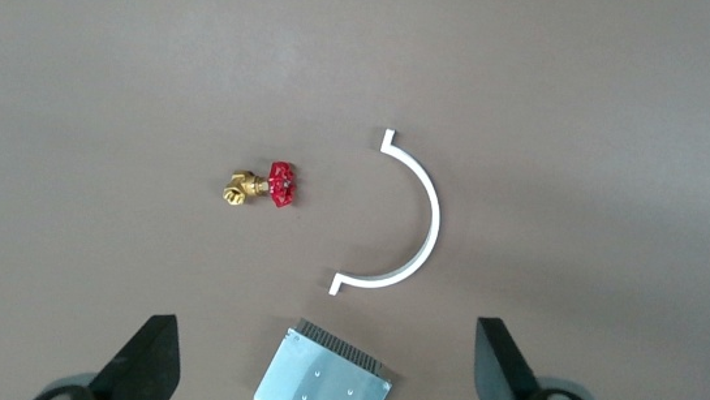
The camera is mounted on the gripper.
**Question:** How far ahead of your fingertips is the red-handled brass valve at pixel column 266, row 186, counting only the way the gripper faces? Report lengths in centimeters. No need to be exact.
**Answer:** 41

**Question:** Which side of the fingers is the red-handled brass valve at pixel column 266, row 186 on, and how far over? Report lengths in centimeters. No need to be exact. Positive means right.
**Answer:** -9

